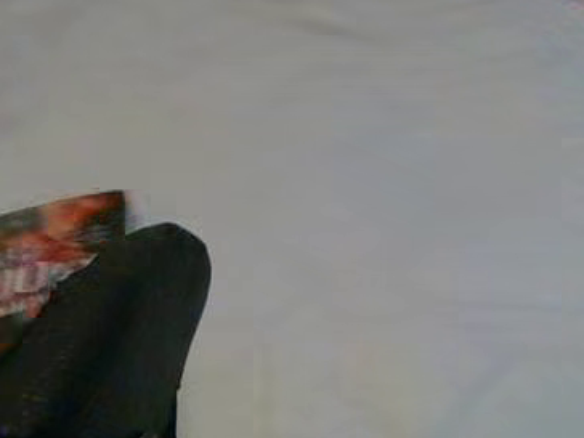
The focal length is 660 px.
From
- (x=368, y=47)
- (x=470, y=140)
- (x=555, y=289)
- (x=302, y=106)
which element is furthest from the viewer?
(x=368, y=47)

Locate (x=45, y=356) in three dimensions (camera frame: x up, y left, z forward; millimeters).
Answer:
(-14, 24, 68)

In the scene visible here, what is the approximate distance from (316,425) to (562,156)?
0.880 ft

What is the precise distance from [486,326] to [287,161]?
0.208m

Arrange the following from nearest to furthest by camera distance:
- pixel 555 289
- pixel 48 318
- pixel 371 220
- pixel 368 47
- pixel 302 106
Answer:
1. pixel 48 318
2. pixel 555 289
3. pixel 371 220
4. pixel 302 106
5. pixel 368 47

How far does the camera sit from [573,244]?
37.3 centimetres

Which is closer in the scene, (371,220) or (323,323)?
(323,323)

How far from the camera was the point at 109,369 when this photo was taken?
0.226 feet

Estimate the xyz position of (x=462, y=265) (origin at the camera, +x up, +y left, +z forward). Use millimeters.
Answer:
(-27, -99, 372)

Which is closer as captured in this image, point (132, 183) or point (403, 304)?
point (403, 304)

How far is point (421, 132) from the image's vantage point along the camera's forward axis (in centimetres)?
49.7

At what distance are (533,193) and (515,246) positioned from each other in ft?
0.184

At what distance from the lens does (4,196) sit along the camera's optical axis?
0.489 meters

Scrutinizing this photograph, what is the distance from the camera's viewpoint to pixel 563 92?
519 mm

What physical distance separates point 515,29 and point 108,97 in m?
0.393

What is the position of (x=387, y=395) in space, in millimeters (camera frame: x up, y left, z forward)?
(-84, -45, 308)

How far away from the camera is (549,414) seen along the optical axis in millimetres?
289

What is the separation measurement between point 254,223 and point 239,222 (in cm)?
1.0

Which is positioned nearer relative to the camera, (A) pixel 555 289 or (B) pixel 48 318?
(B) pixel 48 318

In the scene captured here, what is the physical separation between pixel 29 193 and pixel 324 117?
226 millimetres

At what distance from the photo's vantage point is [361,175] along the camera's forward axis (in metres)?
0.459

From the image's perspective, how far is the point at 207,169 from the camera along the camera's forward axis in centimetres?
48.8

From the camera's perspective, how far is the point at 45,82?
65.6 centimetres
